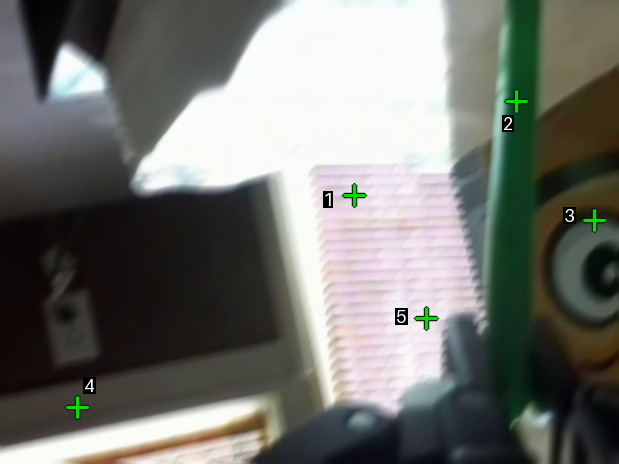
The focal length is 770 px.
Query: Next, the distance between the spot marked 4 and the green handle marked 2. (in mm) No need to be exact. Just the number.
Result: 1217
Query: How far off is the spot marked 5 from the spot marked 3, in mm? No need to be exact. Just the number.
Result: 865
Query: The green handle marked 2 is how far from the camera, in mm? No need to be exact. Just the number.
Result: 151
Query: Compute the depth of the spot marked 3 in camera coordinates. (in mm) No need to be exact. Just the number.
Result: 460
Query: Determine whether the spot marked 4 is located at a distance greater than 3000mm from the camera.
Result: No.
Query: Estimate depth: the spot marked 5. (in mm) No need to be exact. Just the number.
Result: 1311
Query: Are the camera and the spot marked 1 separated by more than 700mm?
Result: Yes.
